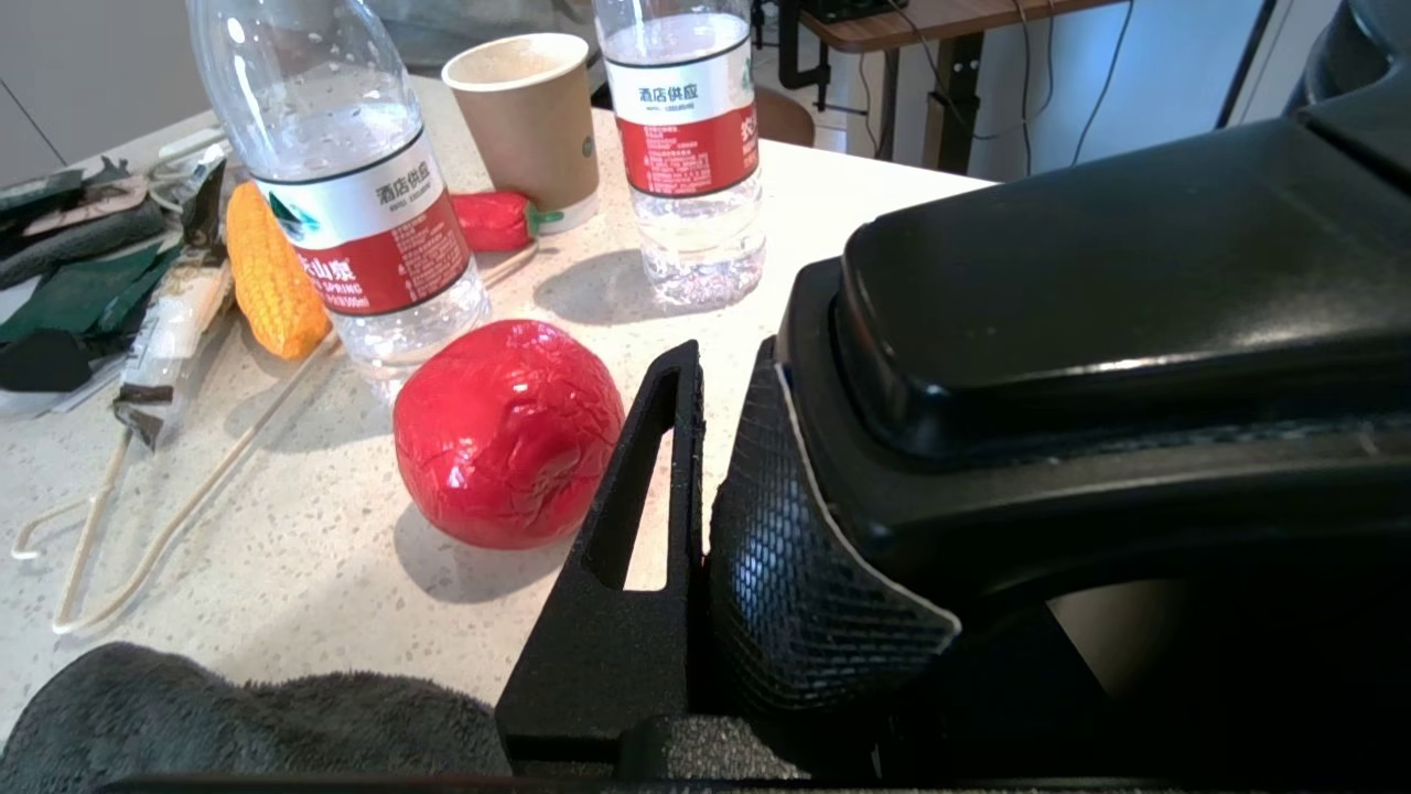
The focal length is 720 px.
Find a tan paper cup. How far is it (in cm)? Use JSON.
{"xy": [516, 78], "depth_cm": 39.4}
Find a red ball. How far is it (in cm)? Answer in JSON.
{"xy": [507, 415], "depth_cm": 22.7}
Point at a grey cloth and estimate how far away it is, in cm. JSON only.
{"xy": [135, 712], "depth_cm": 18.4}
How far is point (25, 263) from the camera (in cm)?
45.1
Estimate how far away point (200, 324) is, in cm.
35.6
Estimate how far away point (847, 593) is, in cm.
6.4
